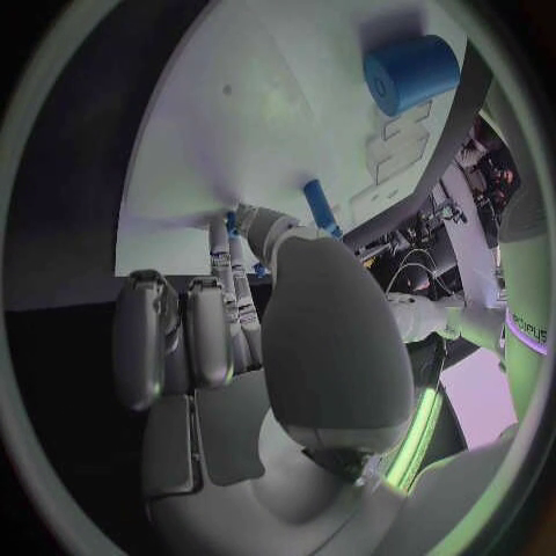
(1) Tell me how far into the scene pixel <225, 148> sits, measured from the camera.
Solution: 79mm
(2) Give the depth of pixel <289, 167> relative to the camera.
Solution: 111mm
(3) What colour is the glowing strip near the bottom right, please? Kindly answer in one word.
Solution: Green
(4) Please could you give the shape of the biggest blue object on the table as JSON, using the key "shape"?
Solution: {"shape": "cylinder"}
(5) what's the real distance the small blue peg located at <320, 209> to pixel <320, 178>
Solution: 37mm
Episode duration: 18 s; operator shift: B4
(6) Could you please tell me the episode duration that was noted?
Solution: 18 s
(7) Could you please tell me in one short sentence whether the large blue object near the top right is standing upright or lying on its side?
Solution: It is lying on its side.
